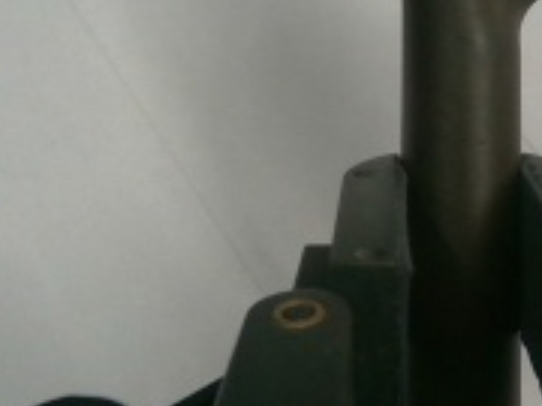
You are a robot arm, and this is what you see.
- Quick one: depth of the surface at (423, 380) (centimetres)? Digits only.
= 8.3
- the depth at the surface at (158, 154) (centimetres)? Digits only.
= 19.3
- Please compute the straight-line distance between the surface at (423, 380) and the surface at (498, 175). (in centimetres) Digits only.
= 2.8
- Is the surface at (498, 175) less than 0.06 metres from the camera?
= no
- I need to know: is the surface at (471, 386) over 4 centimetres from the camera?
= yes
